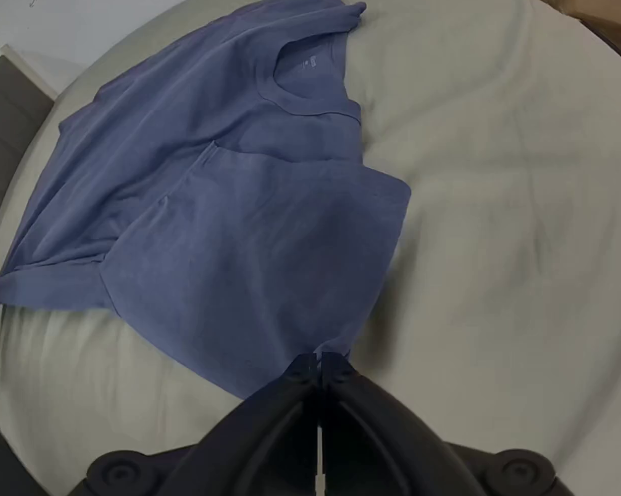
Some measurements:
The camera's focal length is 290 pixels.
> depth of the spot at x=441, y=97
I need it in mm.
192
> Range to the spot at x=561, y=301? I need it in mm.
123
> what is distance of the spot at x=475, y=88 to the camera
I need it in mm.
186
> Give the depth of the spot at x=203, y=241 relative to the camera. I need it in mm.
199
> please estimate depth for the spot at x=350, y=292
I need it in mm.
162
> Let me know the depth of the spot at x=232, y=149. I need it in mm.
230
